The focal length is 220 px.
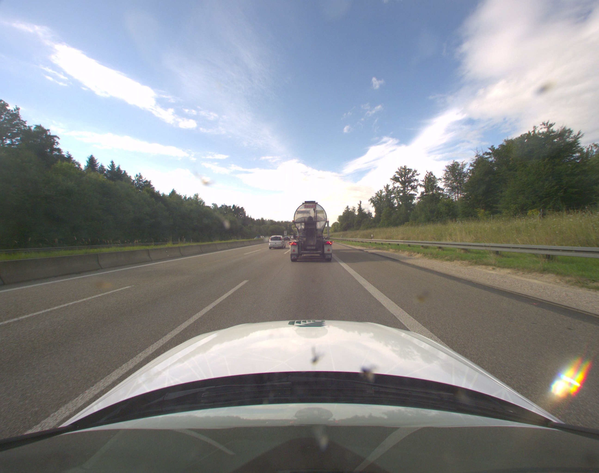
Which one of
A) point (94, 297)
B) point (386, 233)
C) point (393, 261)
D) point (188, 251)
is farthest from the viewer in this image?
point (386, 233)

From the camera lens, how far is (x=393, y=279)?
746 cm

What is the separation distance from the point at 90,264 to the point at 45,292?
4.94m

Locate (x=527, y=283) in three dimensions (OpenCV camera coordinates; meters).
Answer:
(6.33, 1.34, 6.34)

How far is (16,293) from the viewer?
658 centimetres

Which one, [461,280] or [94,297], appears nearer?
[94,297]

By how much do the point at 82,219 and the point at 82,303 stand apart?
40302mm

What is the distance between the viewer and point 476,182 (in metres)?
47.6

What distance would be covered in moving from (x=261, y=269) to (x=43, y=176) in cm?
3883

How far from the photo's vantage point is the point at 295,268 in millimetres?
10439

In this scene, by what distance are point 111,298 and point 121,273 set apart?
5067 mm

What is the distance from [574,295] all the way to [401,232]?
22847 mm

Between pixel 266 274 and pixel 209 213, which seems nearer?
pixel 266 274

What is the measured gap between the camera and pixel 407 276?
8.00 metres

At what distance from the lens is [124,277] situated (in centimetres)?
873

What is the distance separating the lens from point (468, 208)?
52.6 m

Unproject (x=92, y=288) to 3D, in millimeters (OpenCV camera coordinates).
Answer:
(-6575, 1628, 6977)

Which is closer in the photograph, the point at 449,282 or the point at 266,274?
the point at 449,282

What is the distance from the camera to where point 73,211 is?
32.2m

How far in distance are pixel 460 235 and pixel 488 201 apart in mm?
38055

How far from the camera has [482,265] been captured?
9.24 m

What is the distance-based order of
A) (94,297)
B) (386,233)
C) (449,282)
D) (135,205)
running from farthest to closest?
1. (135,205)
2. (386,233)
3. (449,282)
4. (94,297)

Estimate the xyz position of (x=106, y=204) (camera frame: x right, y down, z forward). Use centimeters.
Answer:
(-3294, -505, 3753)
